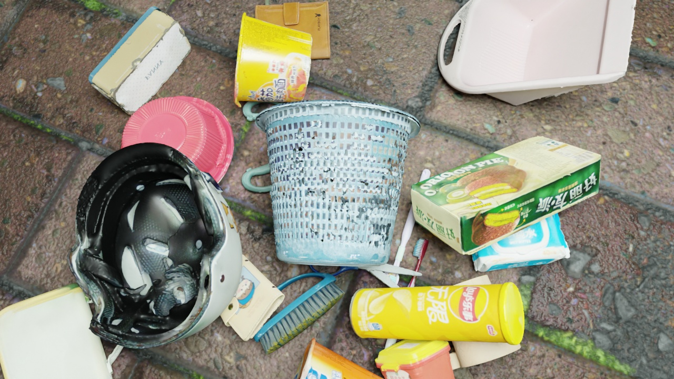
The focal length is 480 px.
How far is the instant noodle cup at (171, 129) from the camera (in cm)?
77.4
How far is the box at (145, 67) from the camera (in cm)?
80.7
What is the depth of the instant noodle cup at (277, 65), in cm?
76.6
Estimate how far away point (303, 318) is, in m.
0.67
